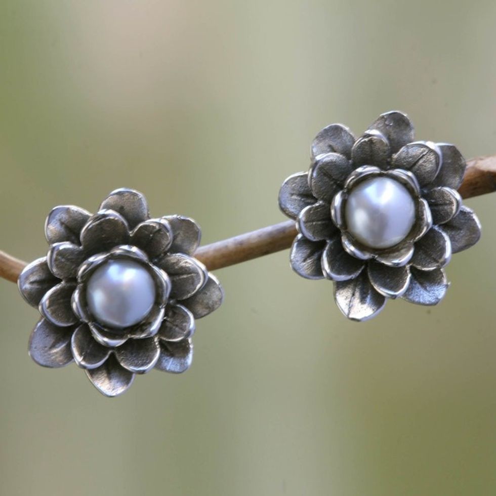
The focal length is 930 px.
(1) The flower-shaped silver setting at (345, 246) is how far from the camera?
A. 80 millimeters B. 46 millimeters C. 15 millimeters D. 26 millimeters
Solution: A
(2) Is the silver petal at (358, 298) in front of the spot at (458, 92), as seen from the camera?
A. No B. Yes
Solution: B
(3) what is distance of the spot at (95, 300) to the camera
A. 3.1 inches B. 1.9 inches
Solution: A
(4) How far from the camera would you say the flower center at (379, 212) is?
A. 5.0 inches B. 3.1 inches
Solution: B
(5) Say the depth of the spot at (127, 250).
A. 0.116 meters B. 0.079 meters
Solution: B
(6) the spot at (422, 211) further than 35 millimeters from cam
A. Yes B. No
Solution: A
